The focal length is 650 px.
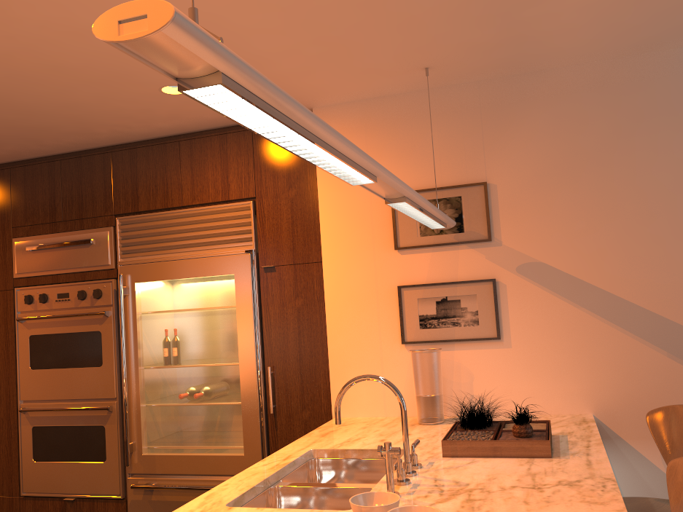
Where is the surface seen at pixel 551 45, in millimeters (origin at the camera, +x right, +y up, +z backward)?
(934, 937, -2876)

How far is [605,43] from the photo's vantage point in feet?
9.49

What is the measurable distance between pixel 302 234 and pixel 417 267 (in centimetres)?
67

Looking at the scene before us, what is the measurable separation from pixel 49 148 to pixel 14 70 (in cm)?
132

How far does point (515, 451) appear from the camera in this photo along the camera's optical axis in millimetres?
2305

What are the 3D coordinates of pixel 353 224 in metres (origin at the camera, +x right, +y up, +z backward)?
(0.06, 0.17, -3.44)

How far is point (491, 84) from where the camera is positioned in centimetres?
326

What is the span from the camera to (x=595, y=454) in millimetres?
2273

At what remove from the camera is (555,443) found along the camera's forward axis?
2.48m

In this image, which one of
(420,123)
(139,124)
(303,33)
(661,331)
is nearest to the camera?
(303,33)

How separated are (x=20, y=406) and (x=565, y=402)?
3256 mm

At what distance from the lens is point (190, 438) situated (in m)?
3.71

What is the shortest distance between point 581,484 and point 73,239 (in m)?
3.27

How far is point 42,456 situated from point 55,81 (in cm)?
237

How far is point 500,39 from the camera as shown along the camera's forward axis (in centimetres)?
277

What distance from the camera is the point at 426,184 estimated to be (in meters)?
3.33

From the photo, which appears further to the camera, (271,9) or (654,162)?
(654,162)

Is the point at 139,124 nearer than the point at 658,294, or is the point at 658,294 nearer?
the point at 658,294

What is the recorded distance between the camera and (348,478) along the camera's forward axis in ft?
8.62

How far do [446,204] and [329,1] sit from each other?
4.23 feet

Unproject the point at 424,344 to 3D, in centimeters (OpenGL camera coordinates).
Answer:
(42, -45, -329)

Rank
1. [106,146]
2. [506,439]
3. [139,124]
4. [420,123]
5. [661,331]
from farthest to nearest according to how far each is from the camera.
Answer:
[106,146] > [139,124] > [420,123] > [661,331] > [506,439]

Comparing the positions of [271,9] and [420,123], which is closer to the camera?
[271,9]
